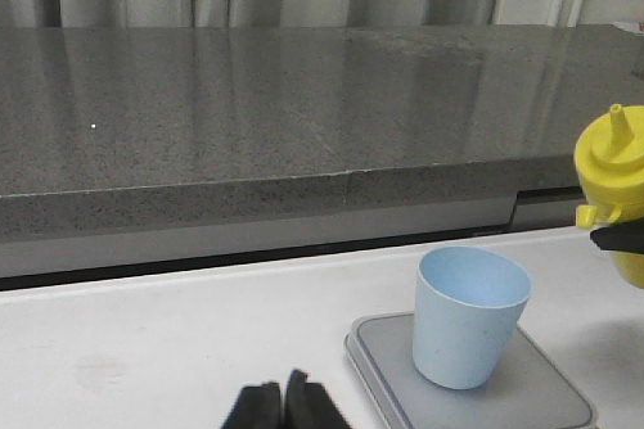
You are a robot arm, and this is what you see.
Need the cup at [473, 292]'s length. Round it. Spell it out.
four inches

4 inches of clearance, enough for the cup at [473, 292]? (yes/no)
yes

